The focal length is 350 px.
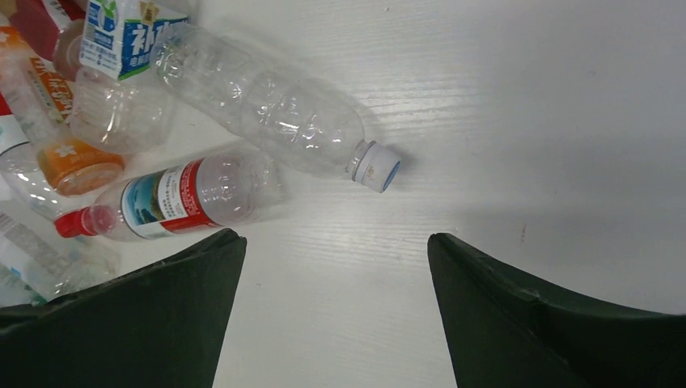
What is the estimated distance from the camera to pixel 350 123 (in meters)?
0.283

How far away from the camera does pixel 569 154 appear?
0.234 metres

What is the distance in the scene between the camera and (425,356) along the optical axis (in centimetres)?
29.3

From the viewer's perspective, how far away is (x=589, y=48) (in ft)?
0.724

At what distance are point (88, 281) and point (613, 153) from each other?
0.508 meters

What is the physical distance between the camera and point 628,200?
22.6cm

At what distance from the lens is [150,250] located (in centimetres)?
39.1

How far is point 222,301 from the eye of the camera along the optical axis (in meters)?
0.126

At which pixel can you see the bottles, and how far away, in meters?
(268,109), 0.293 meters

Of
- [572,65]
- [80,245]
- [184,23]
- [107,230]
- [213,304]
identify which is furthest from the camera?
[80,245]

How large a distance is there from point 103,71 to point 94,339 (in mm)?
304

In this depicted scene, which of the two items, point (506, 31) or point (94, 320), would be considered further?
point (506, 31)

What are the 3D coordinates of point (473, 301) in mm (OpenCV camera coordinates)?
(38, 31, 99)

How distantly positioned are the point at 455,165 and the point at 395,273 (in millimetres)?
102

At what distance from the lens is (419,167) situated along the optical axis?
27.0 centimetres

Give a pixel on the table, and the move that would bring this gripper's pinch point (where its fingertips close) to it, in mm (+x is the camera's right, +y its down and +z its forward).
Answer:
(527, 121), offset (131, -67, 90)

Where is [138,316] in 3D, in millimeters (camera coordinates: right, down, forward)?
(-43, 26, 73)

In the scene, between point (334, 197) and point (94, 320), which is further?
point (334, 197)

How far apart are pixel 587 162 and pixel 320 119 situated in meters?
0.194
